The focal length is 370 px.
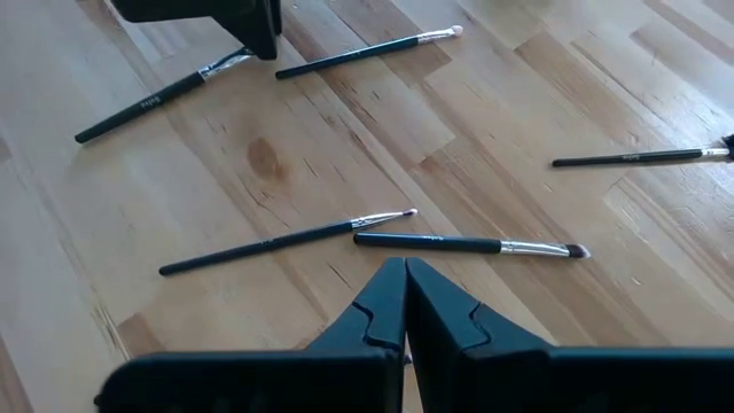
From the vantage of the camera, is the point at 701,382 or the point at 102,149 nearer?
the point at 701,382

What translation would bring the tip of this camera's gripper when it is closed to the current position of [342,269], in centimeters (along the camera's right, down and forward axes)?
(-2.8, 1.5, 9.6)

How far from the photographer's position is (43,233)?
201mm

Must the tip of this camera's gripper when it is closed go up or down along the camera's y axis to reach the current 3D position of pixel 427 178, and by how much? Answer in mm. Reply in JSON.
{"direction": "up", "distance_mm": 37}

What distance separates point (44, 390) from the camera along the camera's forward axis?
173 mm

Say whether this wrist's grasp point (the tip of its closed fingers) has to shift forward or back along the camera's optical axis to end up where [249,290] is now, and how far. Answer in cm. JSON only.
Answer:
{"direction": "forward", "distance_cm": 8.8}

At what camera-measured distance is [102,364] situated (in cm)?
17.9

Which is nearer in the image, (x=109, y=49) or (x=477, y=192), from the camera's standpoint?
(x=477, y=192)

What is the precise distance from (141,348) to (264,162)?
117mm

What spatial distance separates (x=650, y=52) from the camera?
0.942 feet

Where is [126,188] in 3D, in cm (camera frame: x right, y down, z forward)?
(-14.3, -1.1, 21.5)

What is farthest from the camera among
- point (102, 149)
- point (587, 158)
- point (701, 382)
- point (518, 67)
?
point (518, 67)

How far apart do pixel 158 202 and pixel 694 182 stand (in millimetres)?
335

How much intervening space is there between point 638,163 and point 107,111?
345 millimetres

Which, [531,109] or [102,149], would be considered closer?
[102,149]

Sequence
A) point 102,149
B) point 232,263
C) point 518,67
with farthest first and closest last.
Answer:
1. point 518,67
2. point 102,149
3. point 232,263

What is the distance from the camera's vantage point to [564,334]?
20.0cm

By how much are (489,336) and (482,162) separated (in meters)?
0.19

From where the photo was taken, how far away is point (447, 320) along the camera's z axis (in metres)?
0.07

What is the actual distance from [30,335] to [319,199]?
0.515ft

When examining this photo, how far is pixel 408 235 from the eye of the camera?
0.701ft

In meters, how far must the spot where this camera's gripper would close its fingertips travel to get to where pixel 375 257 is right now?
0.10

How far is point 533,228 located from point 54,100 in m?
0.31

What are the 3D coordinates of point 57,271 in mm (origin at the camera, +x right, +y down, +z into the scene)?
(-166, 33, 194)

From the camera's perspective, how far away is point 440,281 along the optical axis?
0.286 ft

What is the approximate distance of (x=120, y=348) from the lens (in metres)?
0.18

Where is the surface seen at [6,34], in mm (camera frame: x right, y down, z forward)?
(-248, -116, 251)
